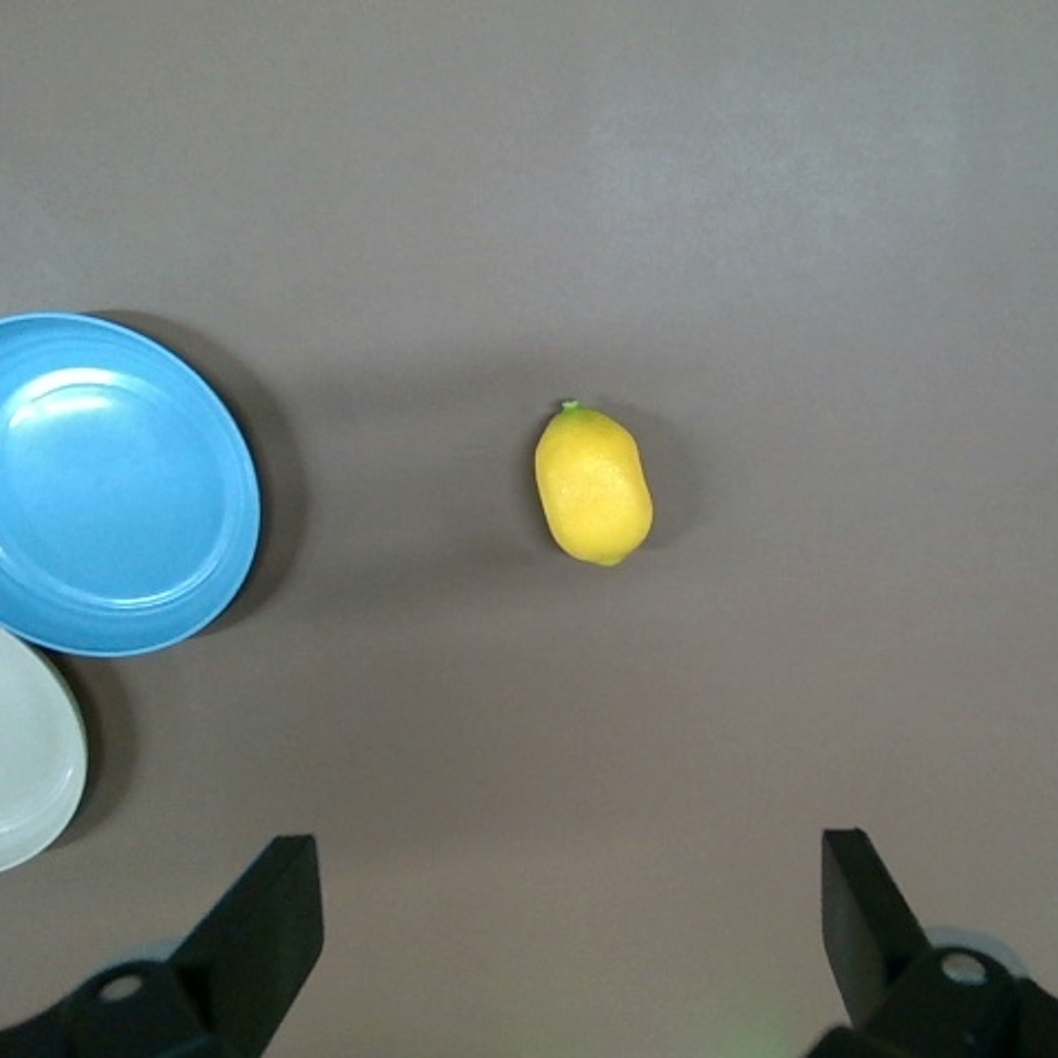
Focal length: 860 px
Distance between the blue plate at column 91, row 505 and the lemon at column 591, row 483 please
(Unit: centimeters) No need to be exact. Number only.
30
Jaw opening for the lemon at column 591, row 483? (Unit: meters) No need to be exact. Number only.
0.06
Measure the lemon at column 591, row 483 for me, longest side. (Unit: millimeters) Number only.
92
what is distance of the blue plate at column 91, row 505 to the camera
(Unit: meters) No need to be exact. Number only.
0.50
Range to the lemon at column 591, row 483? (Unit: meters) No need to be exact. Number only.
0.45
